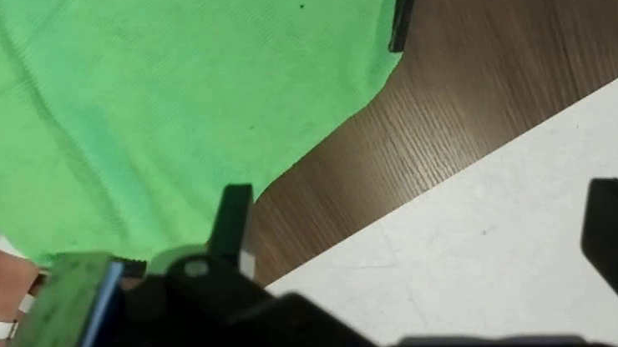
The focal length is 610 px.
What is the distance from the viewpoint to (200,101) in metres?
0.320

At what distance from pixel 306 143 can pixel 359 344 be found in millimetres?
262

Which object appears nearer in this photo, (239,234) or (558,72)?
(239,234)

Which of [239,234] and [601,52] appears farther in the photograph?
[601,52]

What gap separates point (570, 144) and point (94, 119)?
127.7cm

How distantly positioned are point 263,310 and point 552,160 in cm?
140.9

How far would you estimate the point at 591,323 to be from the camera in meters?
1.698

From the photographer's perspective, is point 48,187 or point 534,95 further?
point 534,95

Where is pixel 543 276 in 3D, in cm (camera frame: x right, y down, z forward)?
(59.3, 26.0, 155.9)

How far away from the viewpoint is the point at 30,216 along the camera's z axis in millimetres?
331

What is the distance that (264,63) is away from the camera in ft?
1.042

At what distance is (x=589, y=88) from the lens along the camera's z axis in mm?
379

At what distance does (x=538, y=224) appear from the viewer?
146.9cm

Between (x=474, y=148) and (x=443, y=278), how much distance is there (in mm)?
1147

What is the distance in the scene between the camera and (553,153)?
137.7 centimetres

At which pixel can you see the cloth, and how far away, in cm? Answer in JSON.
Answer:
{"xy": [136, 17], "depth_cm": 29.1}

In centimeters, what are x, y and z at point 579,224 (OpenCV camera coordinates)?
(66.4, 12.6, 150.4)

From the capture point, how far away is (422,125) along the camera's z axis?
0.361 metres
